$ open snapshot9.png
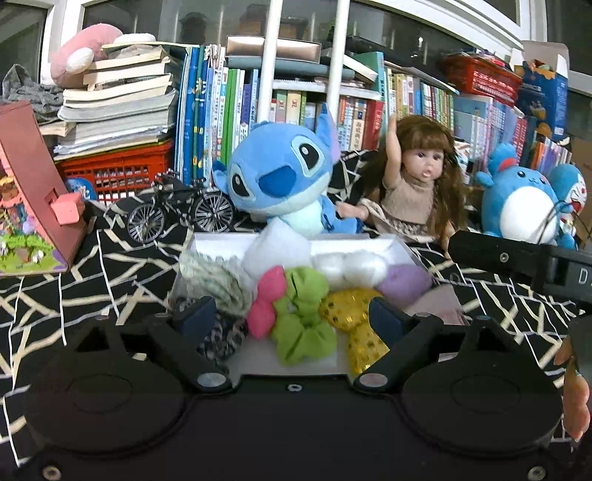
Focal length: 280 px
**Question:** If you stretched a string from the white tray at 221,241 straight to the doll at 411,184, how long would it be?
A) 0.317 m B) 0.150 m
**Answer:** A

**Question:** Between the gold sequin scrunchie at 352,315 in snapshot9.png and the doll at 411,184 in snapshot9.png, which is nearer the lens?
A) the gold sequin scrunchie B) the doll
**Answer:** A

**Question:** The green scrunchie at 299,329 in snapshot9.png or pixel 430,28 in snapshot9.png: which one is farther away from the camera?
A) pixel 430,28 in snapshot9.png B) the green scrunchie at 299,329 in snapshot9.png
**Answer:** A

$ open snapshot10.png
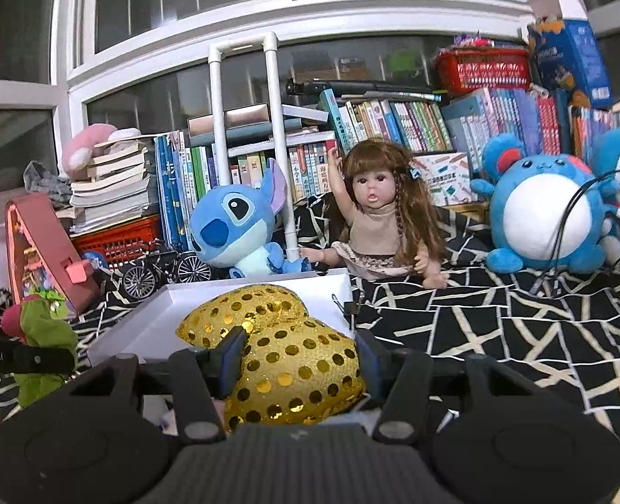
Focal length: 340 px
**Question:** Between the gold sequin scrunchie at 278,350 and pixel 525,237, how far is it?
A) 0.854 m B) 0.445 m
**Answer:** B

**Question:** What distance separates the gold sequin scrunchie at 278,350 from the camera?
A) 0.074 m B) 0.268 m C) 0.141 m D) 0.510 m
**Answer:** C

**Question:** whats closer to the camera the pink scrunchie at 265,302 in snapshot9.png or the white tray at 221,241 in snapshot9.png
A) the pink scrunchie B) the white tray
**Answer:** A

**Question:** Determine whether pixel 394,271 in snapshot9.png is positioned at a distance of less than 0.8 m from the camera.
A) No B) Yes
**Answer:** B

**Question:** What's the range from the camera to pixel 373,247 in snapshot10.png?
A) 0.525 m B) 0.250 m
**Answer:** A

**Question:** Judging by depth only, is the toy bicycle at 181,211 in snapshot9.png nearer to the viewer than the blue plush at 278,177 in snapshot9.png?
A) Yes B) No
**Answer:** B

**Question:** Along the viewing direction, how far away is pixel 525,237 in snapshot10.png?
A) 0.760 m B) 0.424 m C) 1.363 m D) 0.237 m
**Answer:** B

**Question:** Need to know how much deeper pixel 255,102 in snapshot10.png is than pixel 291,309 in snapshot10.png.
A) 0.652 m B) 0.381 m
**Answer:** A

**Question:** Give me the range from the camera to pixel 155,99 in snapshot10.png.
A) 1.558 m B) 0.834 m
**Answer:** B

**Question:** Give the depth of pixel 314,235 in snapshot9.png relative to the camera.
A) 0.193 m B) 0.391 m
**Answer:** B

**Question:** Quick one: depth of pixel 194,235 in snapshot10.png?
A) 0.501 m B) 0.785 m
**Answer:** A

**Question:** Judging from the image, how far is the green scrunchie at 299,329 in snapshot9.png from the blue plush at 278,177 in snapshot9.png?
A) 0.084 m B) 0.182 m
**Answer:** B

